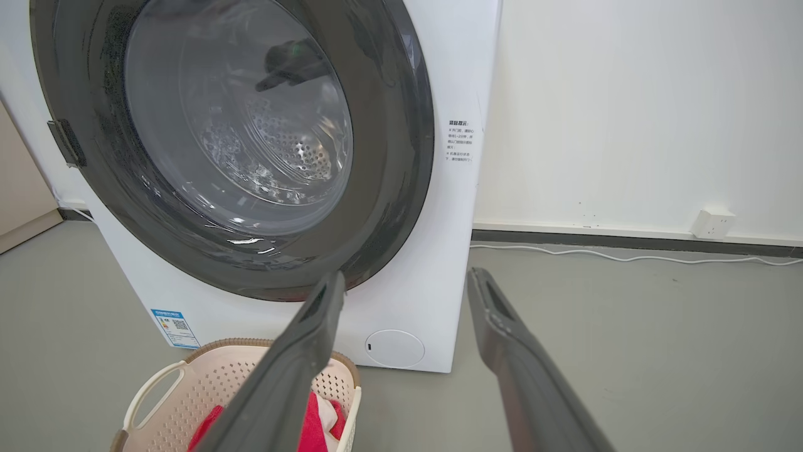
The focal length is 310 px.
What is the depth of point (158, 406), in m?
0.43
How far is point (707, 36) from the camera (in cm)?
63.7
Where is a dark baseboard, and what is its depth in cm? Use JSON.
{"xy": [483, 236], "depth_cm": 96.7}
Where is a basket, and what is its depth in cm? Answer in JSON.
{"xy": [216, 369], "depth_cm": 51.4}
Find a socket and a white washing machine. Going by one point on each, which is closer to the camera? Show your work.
Socket: pixel (715, 221), depth ≈ 84.6 cm
White washing machine: pixel (268, 123), depth ≈ 40.2 cm
Comparison: 40.2 < 84.6
Answer: white washing machine
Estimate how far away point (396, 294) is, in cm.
48.7
